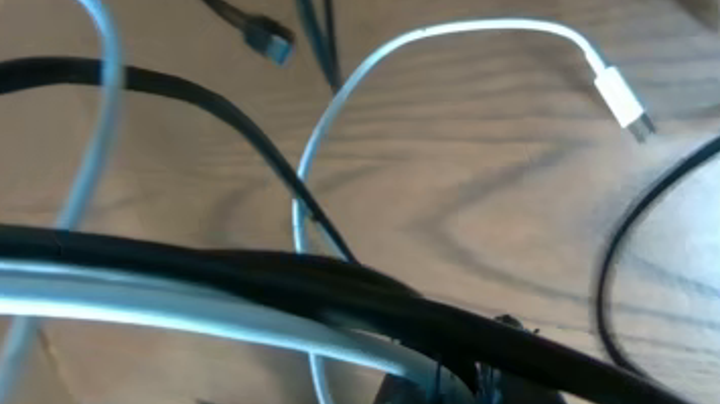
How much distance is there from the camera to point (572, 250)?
0.275 meters

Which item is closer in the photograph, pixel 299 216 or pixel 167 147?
pixel 299 216

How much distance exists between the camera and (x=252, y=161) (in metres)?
0.420

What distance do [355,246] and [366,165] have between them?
5.5 centimetres

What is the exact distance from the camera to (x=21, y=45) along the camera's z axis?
1.979ft

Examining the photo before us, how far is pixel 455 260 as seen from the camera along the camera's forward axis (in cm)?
32.9

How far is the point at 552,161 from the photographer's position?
264mm

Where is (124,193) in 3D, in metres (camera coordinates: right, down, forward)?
(-0.189, -0.008, 0.569)

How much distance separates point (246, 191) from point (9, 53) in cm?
33.2

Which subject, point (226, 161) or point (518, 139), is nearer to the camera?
point (518, 139)

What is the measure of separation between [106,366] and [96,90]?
1.203 feet

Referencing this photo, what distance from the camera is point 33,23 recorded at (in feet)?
1.865

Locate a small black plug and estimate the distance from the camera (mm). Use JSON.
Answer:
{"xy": [274, 41], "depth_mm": 355}

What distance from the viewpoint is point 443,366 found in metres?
0.085

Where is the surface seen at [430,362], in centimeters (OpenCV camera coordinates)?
(0.9, 2.0, 8.3)

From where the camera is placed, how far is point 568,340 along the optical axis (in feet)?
0.974

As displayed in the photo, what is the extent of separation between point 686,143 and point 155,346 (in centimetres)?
54.8

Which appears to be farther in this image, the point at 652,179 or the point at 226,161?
the point at 226,161

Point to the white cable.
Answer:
(216, 323)
